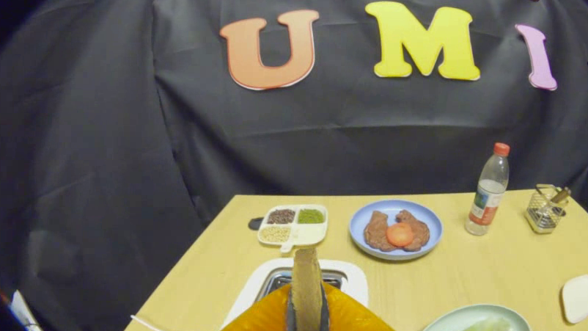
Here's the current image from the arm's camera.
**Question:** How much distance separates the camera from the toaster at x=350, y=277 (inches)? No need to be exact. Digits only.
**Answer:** 8

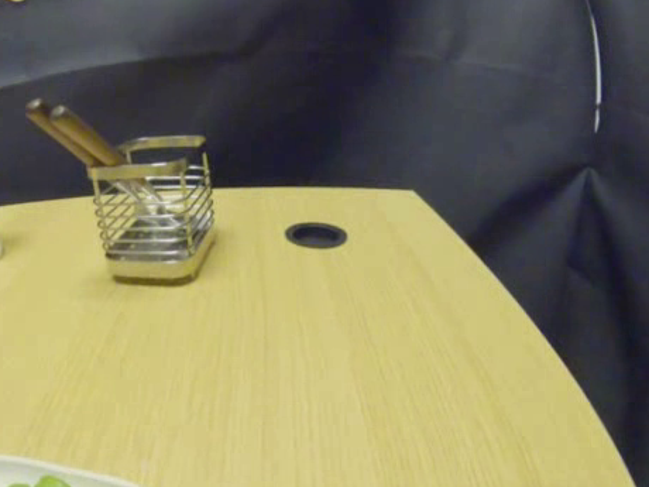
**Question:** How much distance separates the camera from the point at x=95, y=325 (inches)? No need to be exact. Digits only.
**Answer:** 11

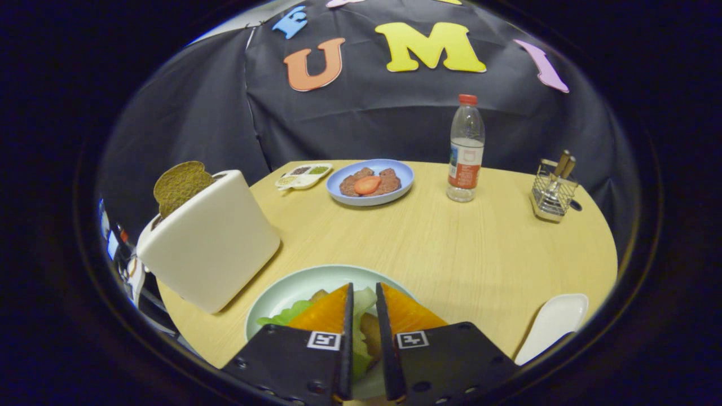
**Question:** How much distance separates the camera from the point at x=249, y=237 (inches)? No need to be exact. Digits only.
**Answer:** 8

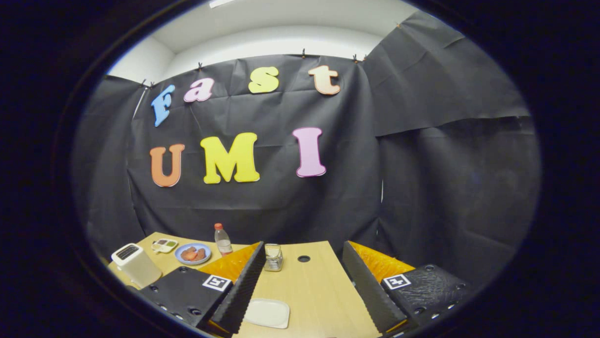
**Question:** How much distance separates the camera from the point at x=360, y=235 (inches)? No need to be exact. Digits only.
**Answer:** 35

